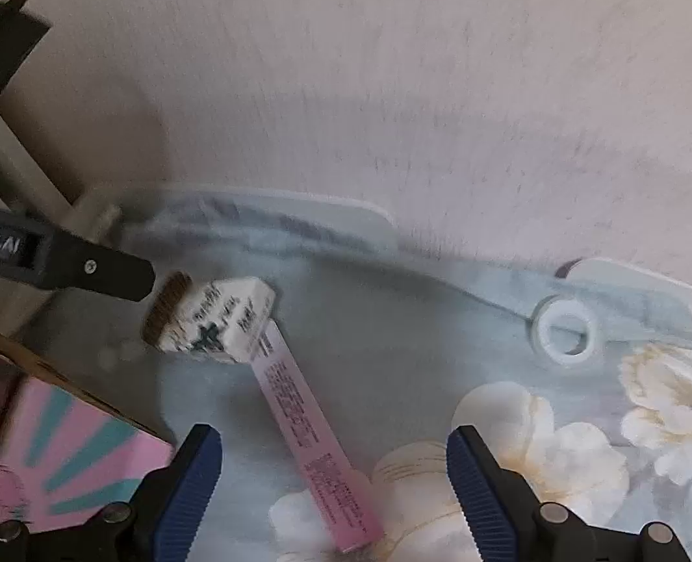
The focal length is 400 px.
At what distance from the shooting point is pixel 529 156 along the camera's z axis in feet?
0.488

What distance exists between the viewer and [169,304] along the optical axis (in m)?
0.219

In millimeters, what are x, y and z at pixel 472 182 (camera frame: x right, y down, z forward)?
(57, -45, 170)

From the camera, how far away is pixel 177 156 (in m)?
0.214

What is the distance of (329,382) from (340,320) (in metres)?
0.033

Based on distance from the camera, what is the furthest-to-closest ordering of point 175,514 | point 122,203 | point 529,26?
1. point 122,203
2. point 529,26
3. point 175,514

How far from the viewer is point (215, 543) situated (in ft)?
0.468

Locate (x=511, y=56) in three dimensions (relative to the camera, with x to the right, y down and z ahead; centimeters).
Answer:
(5.8, -8.0, 11.7)

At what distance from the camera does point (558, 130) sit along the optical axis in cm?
13.3

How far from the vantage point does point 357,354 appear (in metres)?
0.194

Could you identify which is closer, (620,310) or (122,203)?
(620,310)

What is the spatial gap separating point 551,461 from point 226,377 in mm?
168

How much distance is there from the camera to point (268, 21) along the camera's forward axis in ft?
0.430

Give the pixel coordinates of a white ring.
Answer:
[566, 332]

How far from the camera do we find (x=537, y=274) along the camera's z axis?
190 millimetres

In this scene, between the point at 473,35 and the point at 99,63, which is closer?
the point at 473,35

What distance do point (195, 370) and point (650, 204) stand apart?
247mm

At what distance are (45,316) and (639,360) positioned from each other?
0.411 m

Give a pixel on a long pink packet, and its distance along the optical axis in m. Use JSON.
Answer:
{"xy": [316, 446], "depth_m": 0.169}

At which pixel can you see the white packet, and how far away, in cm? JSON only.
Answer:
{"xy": [221, 323], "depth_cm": 19.7}
